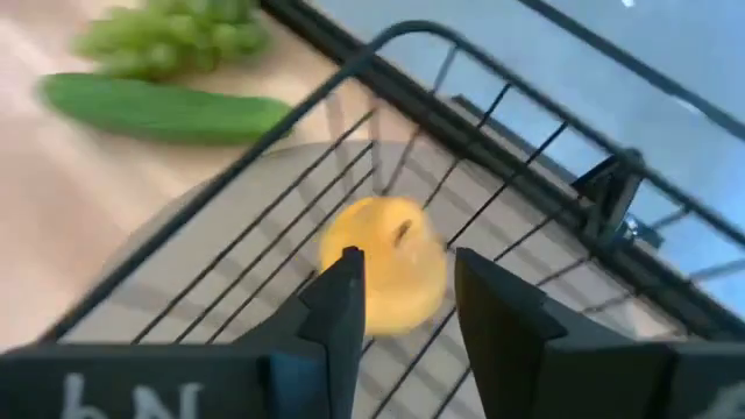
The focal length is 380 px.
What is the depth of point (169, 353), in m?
0.04
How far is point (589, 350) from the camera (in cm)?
5.4
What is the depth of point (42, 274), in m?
0.23
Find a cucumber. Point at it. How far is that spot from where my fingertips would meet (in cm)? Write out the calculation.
Where the fingertips would meet: pixel (407, 274), depth ≈ 10.9 cm
Cucumber: pixel (169, 114), depth ≈ 24.6 cm
Ahead = object depth − fingertip depth = 24.6 − 10.9 = 13.7 cm
Right of the fingertips ≈ -14.2 cm
Down from the fingertips ≈ -8.1 cm
Straight-line distance = √(ahead² + right² + down²) = √(13.7² + (-14.2)² + (-8.1)²) = 21.3 cm
